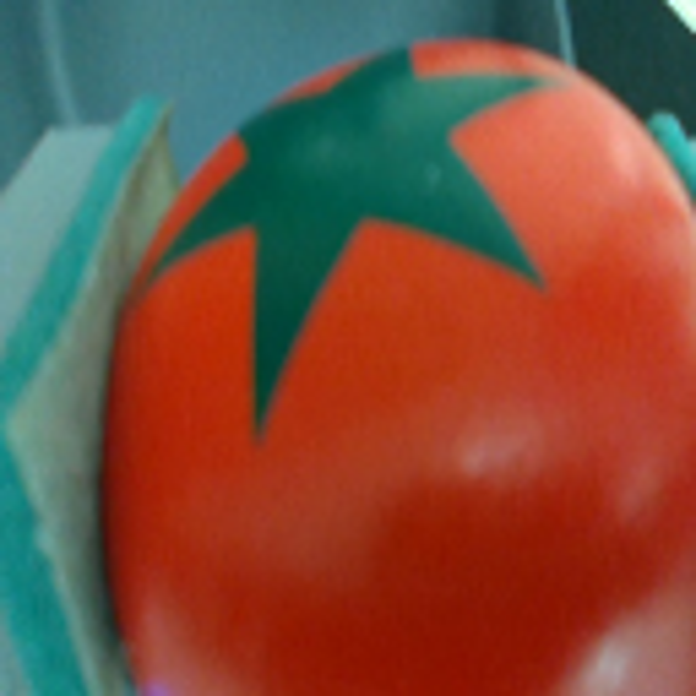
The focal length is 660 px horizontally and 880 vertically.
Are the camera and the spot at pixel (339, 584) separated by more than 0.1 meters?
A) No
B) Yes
A
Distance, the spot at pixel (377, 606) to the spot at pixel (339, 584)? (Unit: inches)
0.1 inches
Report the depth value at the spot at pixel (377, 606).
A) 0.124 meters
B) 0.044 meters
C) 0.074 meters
B
